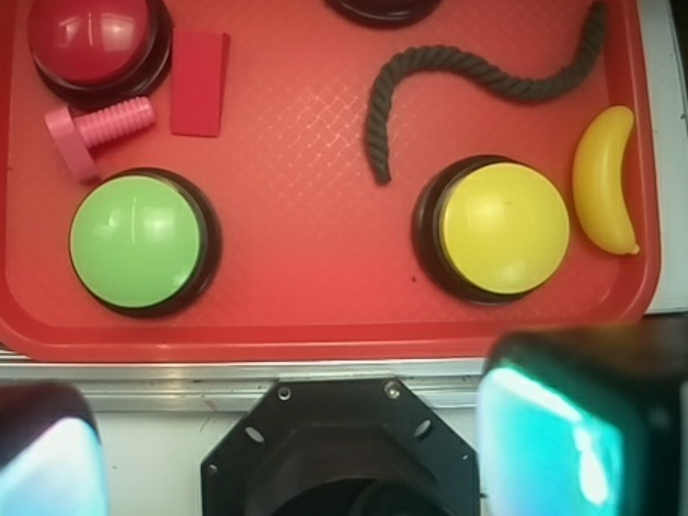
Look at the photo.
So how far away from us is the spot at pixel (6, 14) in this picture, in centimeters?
Roughly 27.2 cm
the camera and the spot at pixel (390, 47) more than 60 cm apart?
No
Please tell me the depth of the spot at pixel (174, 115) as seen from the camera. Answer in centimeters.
Roughly 28.0 cm
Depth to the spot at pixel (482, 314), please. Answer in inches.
Roughly 11.9 in
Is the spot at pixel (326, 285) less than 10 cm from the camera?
No
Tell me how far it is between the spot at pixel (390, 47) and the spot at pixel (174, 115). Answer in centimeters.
Roughly 13.7 cm
